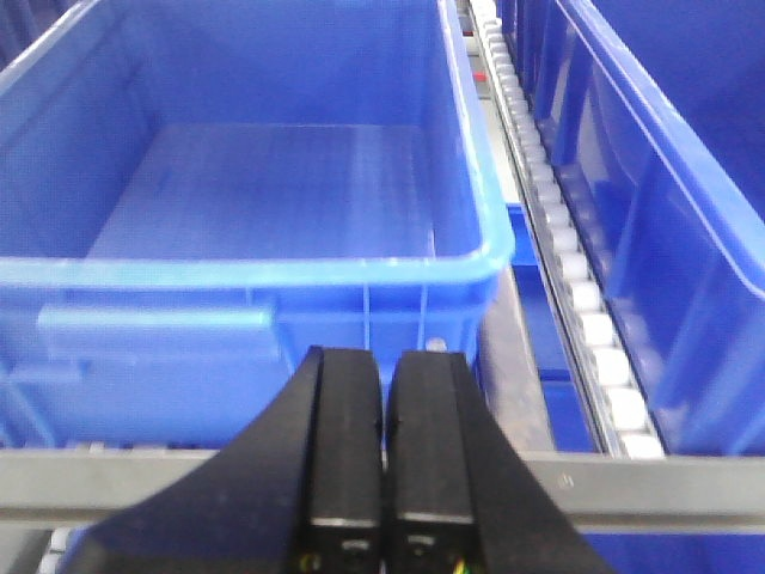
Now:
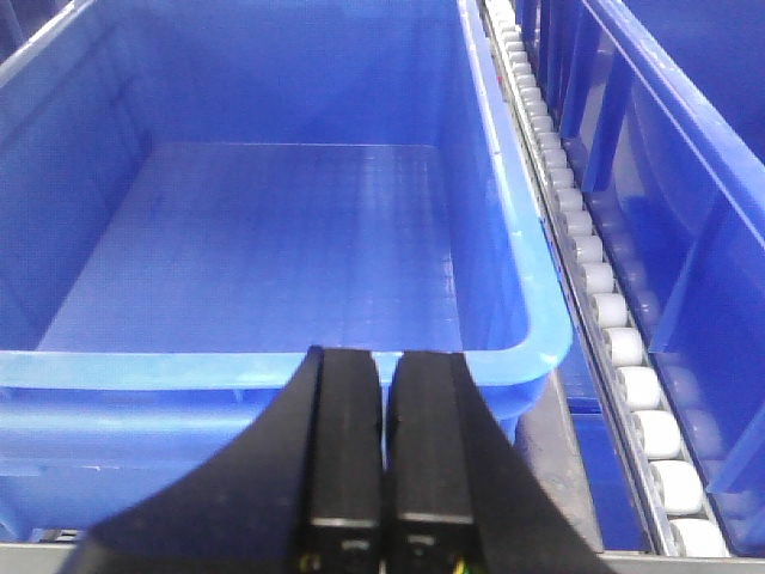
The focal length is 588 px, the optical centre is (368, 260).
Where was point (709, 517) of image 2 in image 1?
[650, 431]
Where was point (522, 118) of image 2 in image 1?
[501, 103]
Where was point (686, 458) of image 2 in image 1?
[634, 386]
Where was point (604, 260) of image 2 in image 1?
[570, 225]
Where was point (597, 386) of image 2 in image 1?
[560, 333]
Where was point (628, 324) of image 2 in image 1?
[588, 278]
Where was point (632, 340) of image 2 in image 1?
[592, 291]
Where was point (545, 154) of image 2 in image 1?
[521, 135]
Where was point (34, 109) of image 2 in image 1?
[58, 86]
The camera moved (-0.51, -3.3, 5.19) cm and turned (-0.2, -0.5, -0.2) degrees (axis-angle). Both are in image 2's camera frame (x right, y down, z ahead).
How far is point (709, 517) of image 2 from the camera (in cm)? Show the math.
Match in image 1: (650, 431)
Lens distortion: small
Corrected for the turn = (650, 431) rotated by (0.2, 0.5, 0.2) degrees = (655, 430)
Shift in y = 430 - 517 = -87 px
Pixels from centre = 430 - 260 = 170 px
Depth = (focal length * move down - pixels from centre * move ahead) / shift = (588 * (-3.3) - 170 * 5.19) / (-87) = (-1940.4 - 882.3) / (-87) = -2822.7 / (-87) = 32.4 cm
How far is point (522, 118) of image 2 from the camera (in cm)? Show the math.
Match in image 1: (501, 103)
Lens distortion: small
Corrected for the turn = (501, 103) rotated by (0.2, 0.5, 0.2) degrees = (507, 101)
Shift in y = 101 - 118 = -17 px
Pixels from centre = 101 - 260 = -159 px
Depth = (focal length * move down - pixels from centre * move ahead) / shift = (588 * (-3.3) - (-159) * 5.19) / (-17) = (-1940.4 - (-825.21)) / (-17) = -1115.19 / (-17) = 65.6 cm
